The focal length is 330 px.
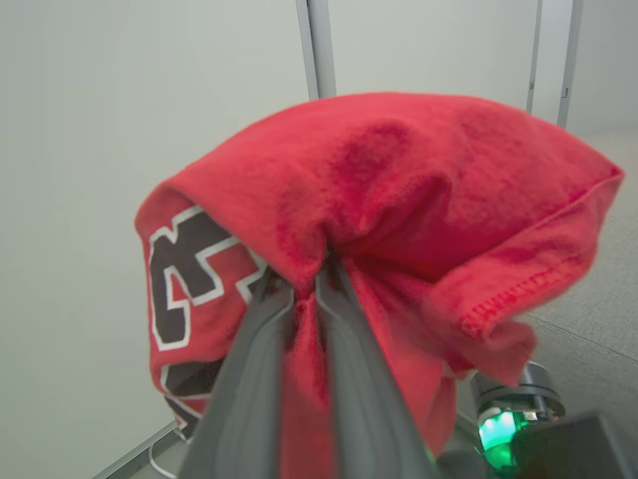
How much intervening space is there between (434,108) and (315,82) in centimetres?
62.8

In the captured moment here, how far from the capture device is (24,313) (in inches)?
17.35

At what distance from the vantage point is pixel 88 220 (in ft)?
1.52

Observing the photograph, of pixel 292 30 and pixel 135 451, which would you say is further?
pixel 135 451

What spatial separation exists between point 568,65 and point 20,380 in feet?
6.02

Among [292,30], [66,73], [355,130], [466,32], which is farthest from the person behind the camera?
[466,32]

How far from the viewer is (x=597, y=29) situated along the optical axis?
1086 mm

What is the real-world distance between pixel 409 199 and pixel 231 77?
1.808ft

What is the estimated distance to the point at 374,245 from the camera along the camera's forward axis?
0.09m

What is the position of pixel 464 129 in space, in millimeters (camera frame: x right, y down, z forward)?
(40, -30, 89)

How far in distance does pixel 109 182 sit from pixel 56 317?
0.716 ft

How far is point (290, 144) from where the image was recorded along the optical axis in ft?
0.29

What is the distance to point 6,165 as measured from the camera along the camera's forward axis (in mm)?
384

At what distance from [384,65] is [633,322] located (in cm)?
67.2

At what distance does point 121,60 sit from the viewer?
0.43 m

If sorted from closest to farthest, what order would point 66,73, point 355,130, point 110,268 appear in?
point 355,130 < point 66,73 < point 110,268

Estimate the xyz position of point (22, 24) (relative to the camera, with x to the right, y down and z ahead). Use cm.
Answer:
(-35.5, -25.8, 35.3)

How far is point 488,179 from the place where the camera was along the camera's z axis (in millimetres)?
88

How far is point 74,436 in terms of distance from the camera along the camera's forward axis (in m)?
0.54

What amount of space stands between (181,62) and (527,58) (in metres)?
1.34

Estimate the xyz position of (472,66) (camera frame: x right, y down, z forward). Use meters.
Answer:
(0.483, -0.542, 0.997)

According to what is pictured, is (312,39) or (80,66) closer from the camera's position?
(80,66)

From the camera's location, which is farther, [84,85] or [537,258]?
[84,85]
